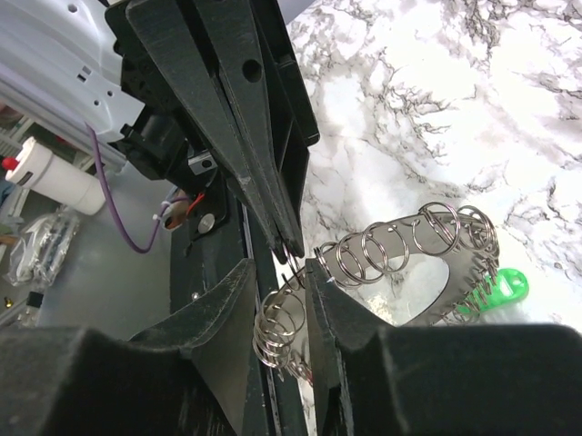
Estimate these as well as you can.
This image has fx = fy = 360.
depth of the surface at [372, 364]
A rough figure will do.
0.04 metres from the camera.
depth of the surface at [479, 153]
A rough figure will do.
0.30 metres from the camera.
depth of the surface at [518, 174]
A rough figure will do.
0.27 metres from the camera.
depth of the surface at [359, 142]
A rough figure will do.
0.39 metres from the camera.
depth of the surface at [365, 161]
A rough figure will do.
0.37 metres from the camera.
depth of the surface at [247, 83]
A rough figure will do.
0.15 metres from the camera.
